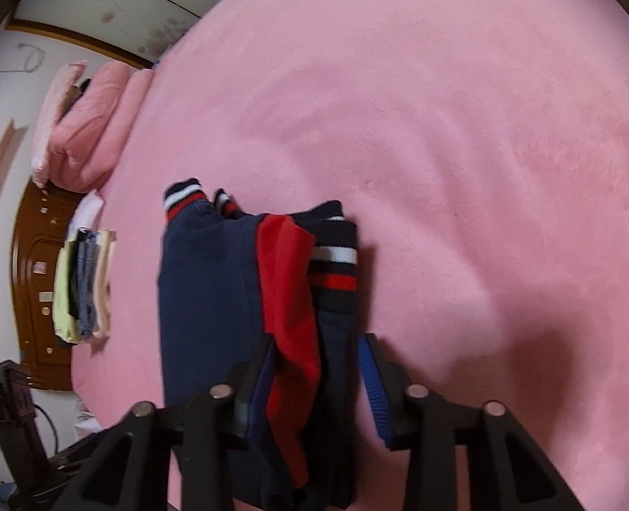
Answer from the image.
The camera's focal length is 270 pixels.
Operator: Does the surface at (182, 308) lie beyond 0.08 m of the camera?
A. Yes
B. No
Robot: A
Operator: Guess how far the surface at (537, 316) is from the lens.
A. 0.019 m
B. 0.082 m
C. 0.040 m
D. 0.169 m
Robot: B
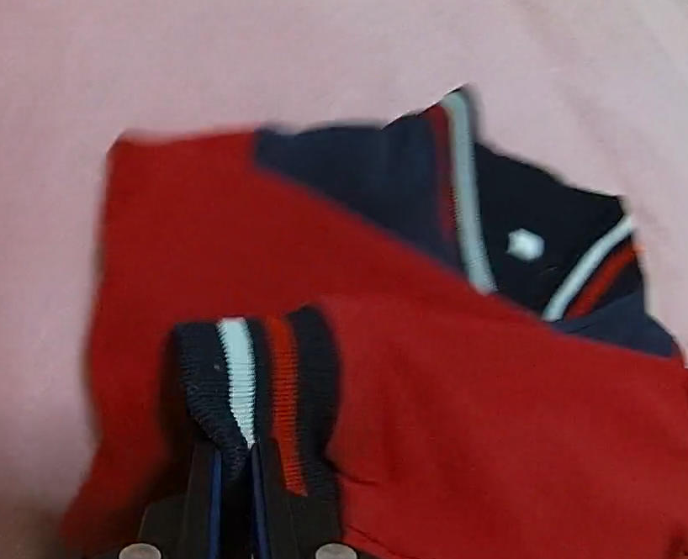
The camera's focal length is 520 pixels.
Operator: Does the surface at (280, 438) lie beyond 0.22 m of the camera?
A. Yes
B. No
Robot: B
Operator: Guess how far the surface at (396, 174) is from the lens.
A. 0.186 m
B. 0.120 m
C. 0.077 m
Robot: A
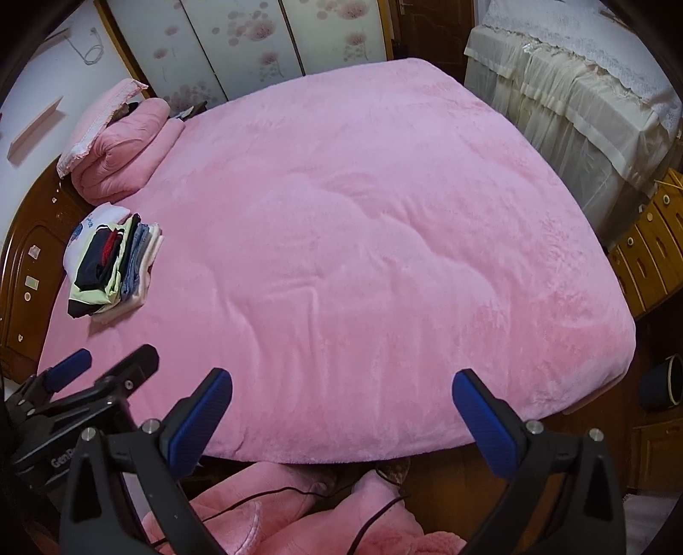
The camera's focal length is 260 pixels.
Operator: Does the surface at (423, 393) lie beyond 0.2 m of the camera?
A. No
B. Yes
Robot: B
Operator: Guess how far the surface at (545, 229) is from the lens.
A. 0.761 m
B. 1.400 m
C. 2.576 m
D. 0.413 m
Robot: D
